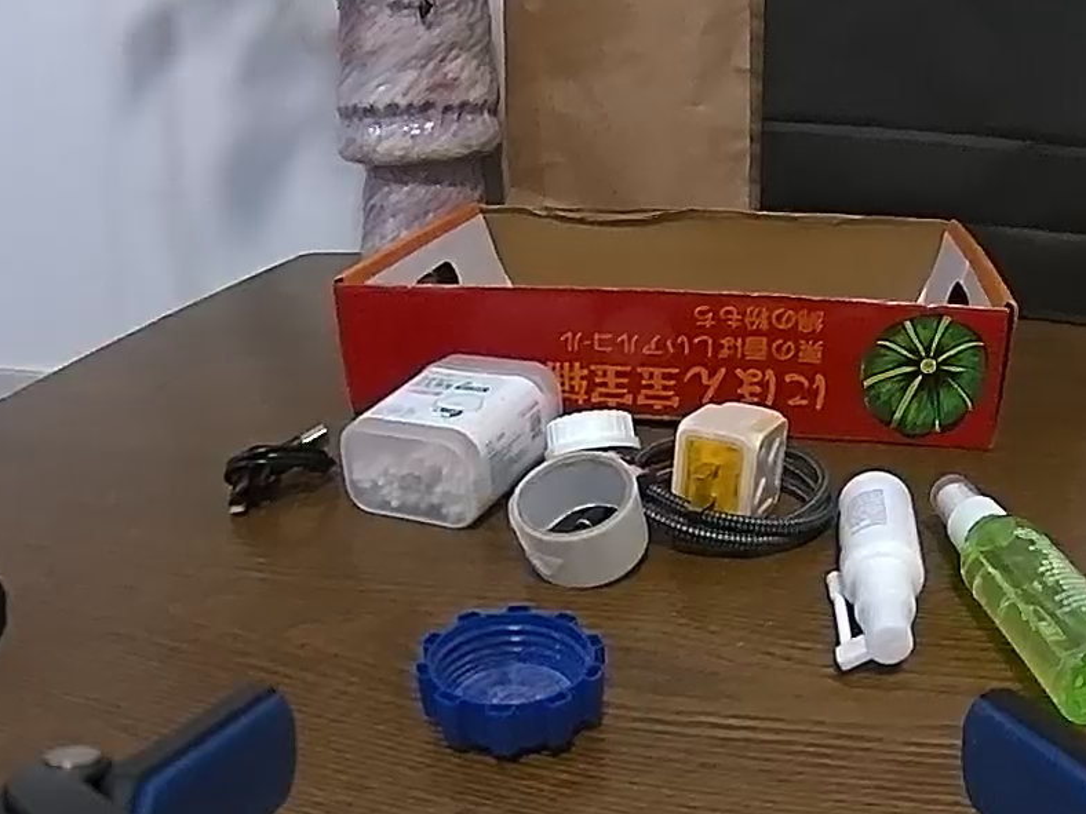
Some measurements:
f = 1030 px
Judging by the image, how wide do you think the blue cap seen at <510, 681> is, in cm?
5.5
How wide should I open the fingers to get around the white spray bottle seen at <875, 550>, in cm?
3.2
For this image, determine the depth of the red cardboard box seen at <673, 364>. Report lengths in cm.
49.2
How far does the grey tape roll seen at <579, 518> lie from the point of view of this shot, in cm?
38.9
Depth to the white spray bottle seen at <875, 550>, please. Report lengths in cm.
34.1
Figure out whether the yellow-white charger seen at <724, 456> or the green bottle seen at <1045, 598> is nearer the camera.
green bottle
